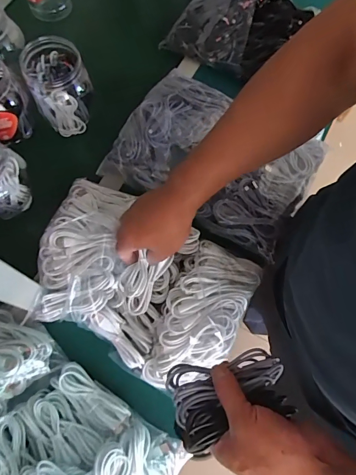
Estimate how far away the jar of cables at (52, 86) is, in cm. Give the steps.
Endpoints: (37, 38), (83, 133)
Real size ~ 18.6 cm
Size in pixels = sqrt((83 - 37)**2 + (133 - 38)**2) = 106 px
Focal length ~ 370 px
Distance from the camera = focal length * real size / size in pixels = 370 * 18.6 / 106 = 64.9 cm
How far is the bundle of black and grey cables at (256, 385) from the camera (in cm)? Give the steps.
Endpoints: (173, 403), (284, 369)
Real size ~ 11.6 cm
Size in pixels = sqrt((284 - 173)**2 + (403 - 369)**2) = 116 px
Distance from the camera = focal length * real size / size in pixels = 370 * 11.6 / 116 = 37.0 cm
